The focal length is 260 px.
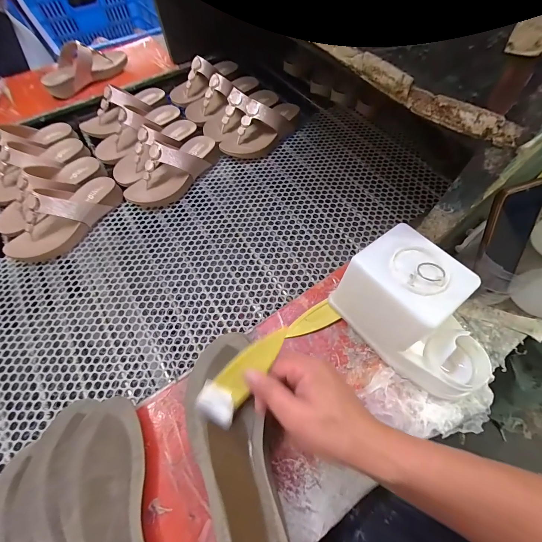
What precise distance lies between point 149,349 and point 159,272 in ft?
0.473

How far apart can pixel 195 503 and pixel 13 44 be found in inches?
52.25

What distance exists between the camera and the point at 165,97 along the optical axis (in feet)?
2.392

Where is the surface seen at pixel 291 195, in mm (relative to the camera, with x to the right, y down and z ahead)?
(45, -165, 579)

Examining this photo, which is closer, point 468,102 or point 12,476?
point 468,102

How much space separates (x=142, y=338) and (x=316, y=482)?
32.6cm

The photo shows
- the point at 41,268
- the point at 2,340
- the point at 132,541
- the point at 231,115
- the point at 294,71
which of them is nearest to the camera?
the point at 132,541

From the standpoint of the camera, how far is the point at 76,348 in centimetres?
43.6

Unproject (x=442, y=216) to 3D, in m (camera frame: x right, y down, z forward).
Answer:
(0.201, -0.064, 0.310)

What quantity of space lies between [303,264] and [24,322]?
496 millimetres

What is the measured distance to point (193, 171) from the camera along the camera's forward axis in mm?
581

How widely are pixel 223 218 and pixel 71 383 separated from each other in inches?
15.05

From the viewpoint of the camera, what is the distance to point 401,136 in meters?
0.664

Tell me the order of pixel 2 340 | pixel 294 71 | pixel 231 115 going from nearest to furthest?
pixel 2 340, pixel 231 115, pixel 294 71

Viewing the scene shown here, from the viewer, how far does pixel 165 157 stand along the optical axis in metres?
0.544

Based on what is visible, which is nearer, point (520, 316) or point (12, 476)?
point (12, 476)

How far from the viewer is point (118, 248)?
527mm

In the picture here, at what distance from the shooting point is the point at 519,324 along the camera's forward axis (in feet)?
1.255

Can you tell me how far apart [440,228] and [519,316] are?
8.25 inches

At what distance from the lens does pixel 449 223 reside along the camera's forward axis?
30.9 cm

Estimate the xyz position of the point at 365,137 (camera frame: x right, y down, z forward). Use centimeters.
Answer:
(23.8, -33.6, 66.7)

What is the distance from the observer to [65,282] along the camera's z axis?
1.613 ft
